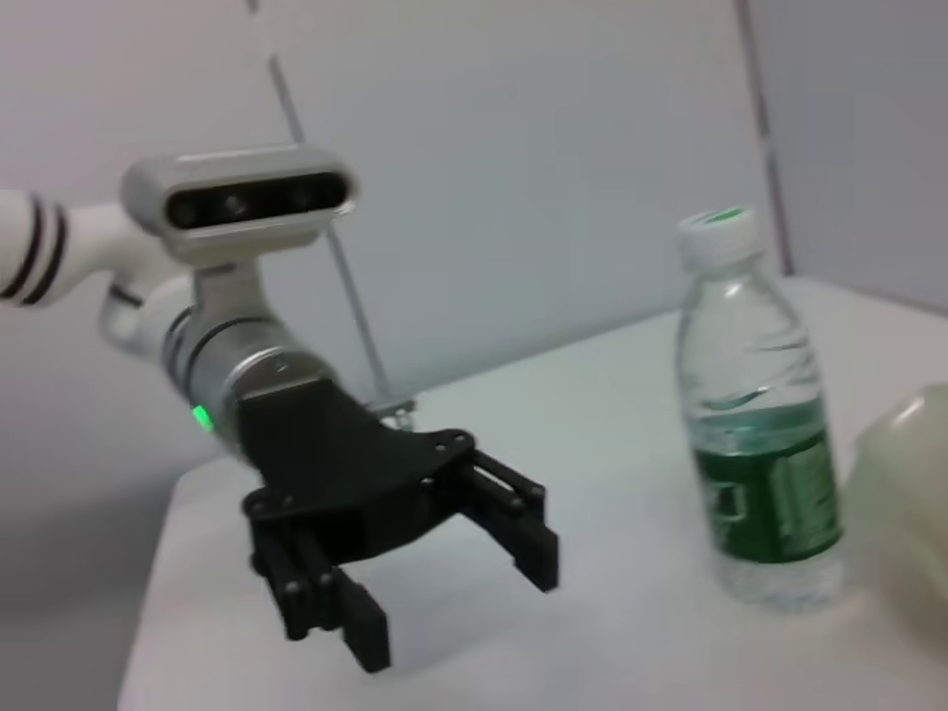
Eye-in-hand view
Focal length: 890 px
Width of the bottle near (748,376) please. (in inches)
2.2 inches
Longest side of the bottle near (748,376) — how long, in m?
0.175 meters
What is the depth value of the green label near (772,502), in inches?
14.7 inches
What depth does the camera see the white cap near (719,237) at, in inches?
13.8 inches
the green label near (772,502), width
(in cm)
5.3 centimeters
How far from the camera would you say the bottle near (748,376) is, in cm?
36.5 centimeters
